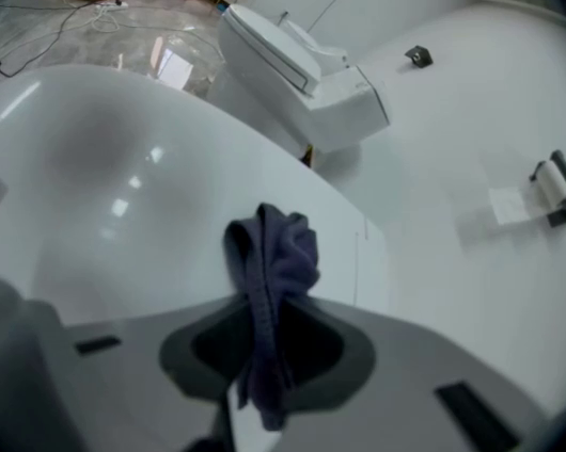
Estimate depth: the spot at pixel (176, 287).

8.1cm

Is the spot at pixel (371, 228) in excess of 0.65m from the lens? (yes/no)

no

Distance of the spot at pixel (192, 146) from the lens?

9.8cm

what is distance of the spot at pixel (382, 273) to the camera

31.1cm

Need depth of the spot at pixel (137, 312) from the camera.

6.3cm

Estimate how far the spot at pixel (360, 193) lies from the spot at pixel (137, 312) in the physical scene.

71.8cm

